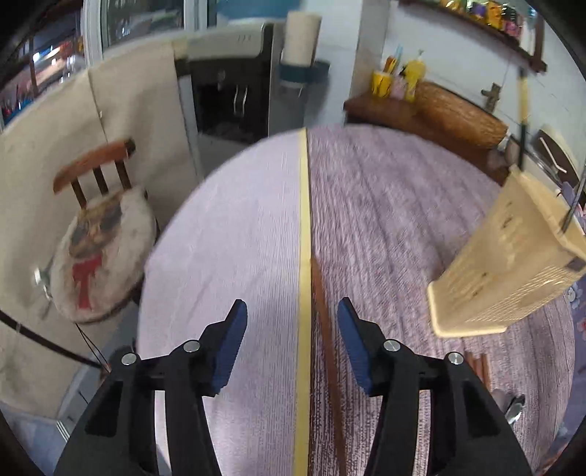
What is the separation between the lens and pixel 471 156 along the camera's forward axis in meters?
0.478

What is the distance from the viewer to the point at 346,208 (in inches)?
10.62

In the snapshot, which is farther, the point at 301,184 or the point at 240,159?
the point at 240,159

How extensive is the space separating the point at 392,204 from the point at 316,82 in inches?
20.07

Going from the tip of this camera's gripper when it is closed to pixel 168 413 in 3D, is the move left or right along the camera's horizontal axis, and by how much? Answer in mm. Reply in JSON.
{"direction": "left", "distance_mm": 34}

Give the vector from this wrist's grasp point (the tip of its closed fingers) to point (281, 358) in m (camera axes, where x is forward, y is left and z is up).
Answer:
(0.032, 0.010, -0.054)

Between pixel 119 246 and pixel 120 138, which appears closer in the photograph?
pixel 119 246

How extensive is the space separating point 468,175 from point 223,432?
0.605 meters

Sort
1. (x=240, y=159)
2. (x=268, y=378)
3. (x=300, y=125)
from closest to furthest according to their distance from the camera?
(x=268, y=378) < (x=240, y=159) < (x=300, y=125)

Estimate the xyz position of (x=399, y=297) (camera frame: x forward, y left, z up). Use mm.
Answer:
(200, -104, -50)

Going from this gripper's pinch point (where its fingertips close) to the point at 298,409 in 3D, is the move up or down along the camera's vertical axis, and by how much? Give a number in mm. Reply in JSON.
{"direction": "down", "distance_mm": 89}

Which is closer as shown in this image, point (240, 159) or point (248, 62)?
point (240, 159)

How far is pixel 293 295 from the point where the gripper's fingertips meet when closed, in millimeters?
67

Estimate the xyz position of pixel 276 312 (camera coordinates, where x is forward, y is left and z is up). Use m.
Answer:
(0.185, 0.015, -0.057)

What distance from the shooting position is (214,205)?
10.17 inches

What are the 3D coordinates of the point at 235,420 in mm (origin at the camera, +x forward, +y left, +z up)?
(127, 44, -132)

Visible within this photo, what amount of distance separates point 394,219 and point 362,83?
72.6cm

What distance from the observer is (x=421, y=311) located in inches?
7.52

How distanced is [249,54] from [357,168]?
445 millimetres

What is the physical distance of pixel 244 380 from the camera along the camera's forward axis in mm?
148

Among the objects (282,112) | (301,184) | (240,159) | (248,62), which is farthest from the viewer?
(282,112)

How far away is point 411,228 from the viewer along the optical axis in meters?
0.258

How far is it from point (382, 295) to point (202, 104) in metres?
0.804

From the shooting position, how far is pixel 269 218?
0.822ft

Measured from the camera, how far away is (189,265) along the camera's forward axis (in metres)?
0.206

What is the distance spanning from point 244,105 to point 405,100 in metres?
0.682

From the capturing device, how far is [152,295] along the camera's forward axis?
0.183 meters
